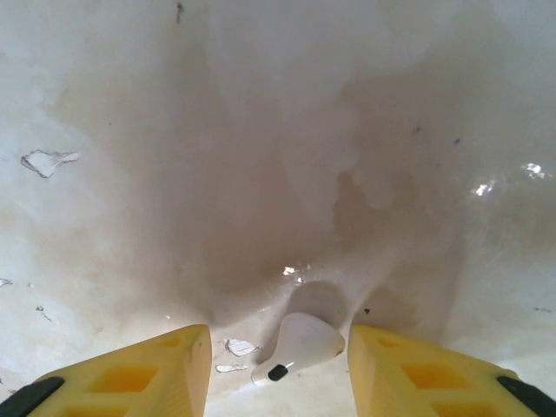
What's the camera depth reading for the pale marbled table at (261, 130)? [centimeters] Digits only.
7
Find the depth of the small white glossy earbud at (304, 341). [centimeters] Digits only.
9
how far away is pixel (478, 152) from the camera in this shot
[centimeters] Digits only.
7
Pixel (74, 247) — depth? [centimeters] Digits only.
10
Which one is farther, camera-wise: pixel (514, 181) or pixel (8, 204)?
pixel (8, 204)
